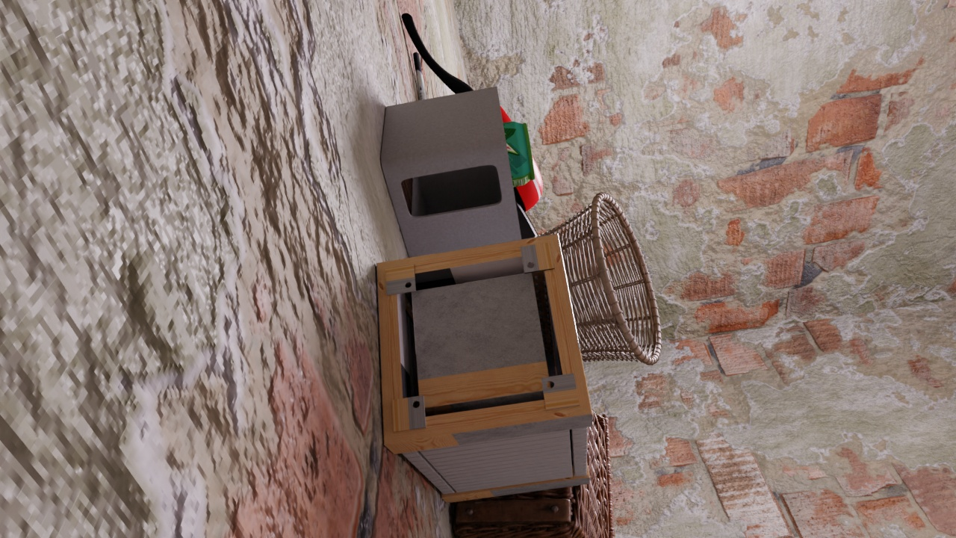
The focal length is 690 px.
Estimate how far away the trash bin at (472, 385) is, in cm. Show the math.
Edges: (485, 246), (485, 497)
Physical span ~ 22.0 cm
Span in pixels = 497 - 246 = 251 px
Depth = focal length * physical span / span in pixels = 690 * 22.0 / 251 = 60.5 cm
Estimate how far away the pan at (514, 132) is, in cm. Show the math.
Edges: (408, 13), (535, 204)
Physical span ~ 34.8 cm
Span in pixels = sqrt((535 - 408)**2 + (204 - 13)**2) = 229 px
Depth = focal length * physical span / span in pixels = 690 * 34.8 / 229 = 104.9 cm
